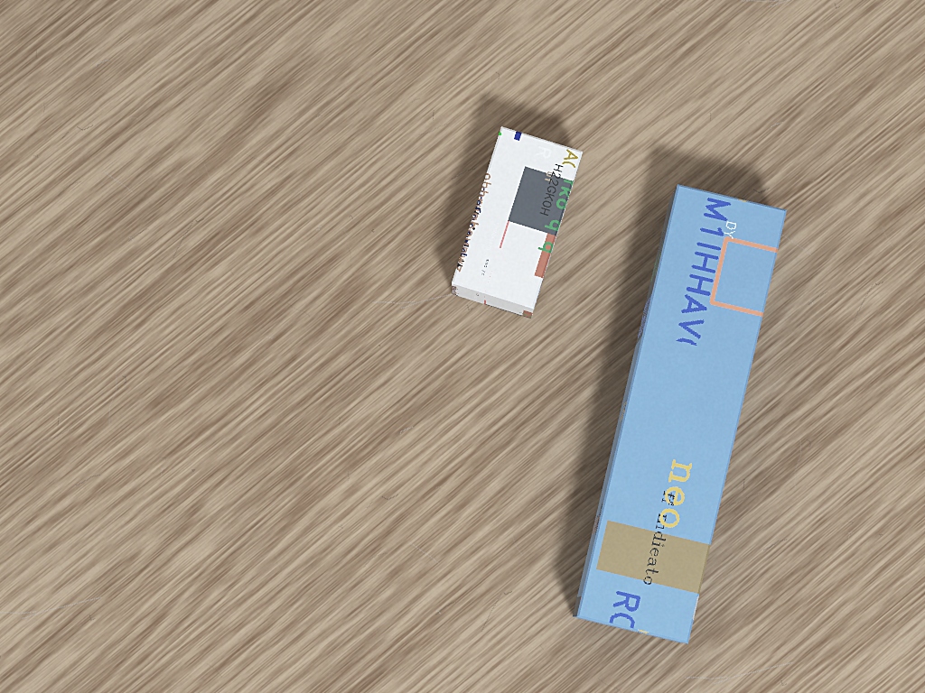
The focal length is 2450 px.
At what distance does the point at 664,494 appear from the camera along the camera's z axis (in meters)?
0.950

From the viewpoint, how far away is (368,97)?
3.303ft

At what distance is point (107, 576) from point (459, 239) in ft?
0.646

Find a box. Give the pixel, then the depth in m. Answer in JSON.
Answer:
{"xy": [679, 414], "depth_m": 0.954}

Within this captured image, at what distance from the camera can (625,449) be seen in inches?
37.49

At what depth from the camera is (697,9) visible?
1.011 meters

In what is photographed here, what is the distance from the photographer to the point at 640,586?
94.7 cm

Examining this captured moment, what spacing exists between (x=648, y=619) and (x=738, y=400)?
92 millimetres

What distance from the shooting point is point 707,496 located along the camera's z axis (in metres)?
0.950

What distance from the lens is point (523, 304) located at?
96.4 centimetres

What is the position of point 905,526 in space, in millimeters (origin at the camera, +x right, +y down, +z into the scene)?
(178, 73, 988)

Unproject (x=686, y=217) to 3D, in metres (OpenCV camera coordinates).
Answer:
(0.088, -0.051, 0.962)

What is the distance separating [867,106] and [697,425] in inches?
6.24

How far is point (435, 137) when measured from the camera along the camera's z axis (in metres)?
1.005

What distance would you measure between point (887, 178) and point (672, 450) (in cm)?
15.2
